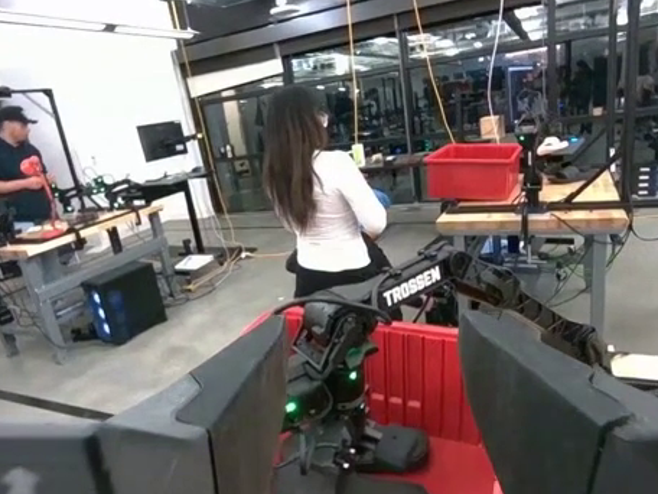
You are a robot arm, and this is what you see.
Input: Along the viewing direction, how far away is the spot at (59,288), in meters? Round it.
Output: Roughly 3.20 m.
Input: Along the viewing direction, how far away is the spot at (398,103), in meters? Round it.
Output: Roughly 5.16 m.
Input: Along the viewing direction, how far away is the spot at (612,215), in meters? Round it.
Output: Roughly 1.89 m.
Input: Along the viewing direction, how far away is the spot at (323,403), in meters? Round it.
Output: Roughly 0.55 m.
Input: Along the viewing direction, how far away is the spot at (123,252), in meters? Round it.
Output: Roughly 3.67 m.
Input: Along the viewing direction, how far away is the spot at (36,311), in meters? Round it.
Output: Roughly 3.16 m.
